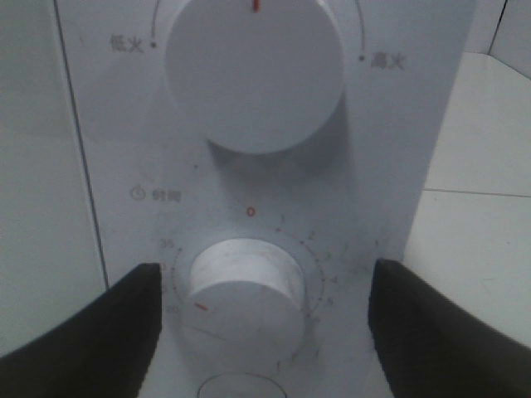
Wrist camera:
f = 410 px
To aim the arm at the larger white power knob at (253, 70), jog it 0.3 cm left and 6.4 cm up.
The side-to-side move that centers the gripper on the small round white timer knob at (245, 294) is 0.6 cm left.
